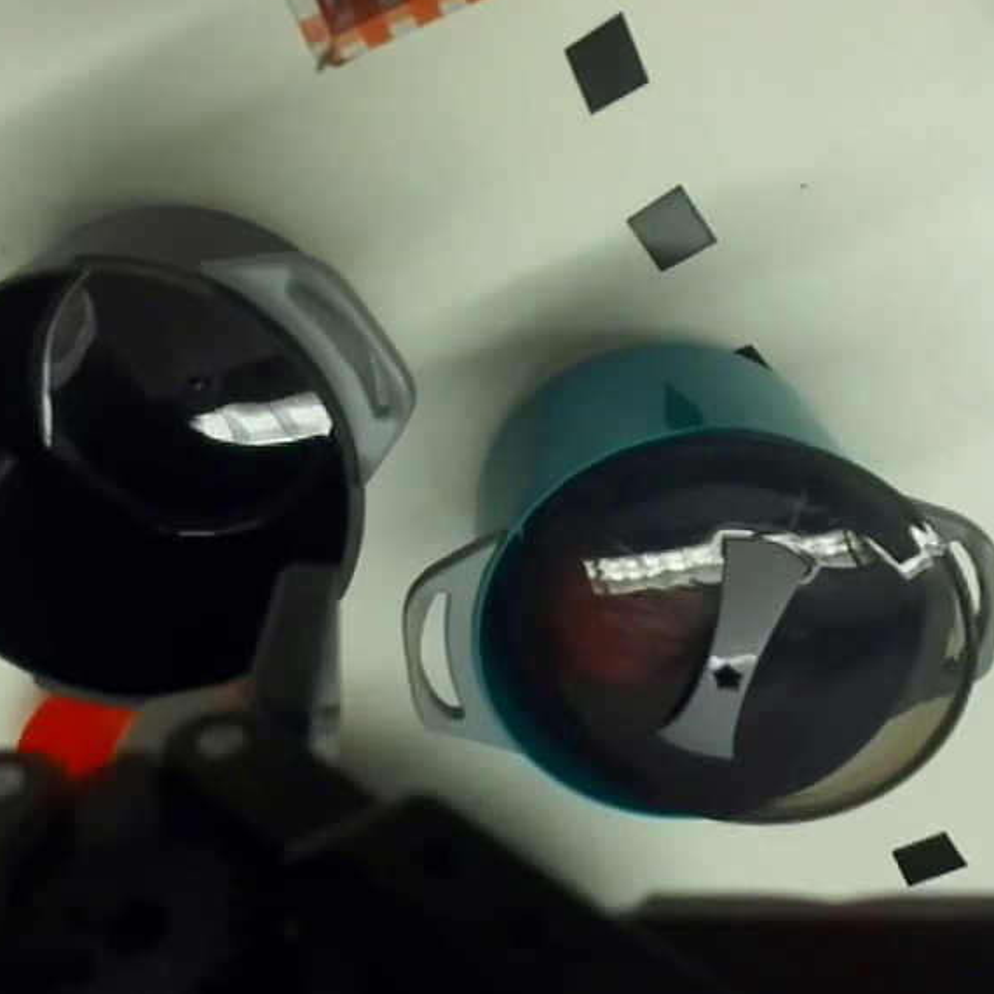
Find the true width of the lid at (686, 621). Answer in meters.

0.124 m

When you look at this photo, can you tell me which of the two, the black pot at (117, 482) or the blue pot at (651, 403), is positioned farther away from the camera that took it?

The black pot

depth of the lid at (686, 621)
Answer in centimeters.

31.4 cm

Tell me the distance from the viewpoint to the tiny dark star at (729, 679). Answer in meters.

0.312 m

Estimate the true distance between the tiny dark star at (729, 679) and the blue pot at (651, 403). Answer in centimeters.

7.0 cm

